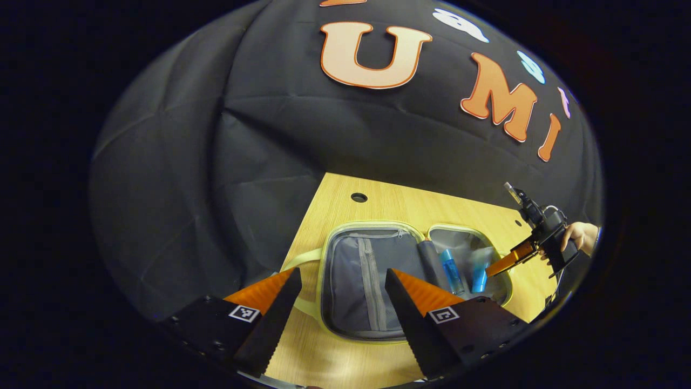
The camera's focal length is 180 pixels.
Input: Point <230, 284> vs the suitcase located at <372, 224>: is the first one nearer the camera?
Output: No
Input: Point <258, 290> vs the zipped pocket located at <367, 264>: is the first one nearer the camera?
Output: Yes
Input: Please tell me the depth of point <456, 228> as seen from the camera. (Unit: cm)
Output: ~39.5 cm
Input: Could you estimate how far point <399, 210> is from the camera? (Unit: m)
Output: ~0.539 m
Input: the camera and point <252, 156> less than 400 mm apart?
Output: No
